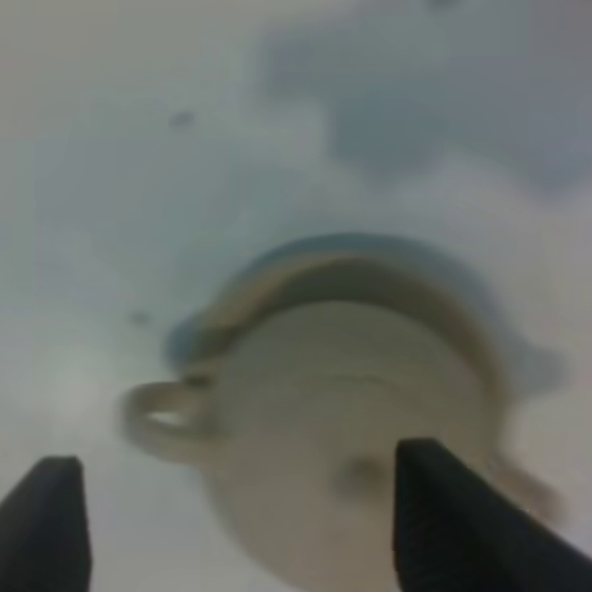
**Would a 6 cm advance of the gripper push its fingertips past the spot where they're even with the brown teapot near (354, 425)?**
Nope

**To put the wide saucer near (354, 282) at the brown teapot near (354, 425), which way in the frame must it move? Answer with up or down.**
Down

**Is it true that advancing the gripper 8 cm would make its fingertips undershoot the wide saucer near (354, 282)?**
Yep

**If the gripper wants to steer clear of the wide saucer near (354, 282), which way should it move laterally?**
Left

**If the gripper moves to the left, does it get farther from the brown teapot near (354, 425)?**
Yep

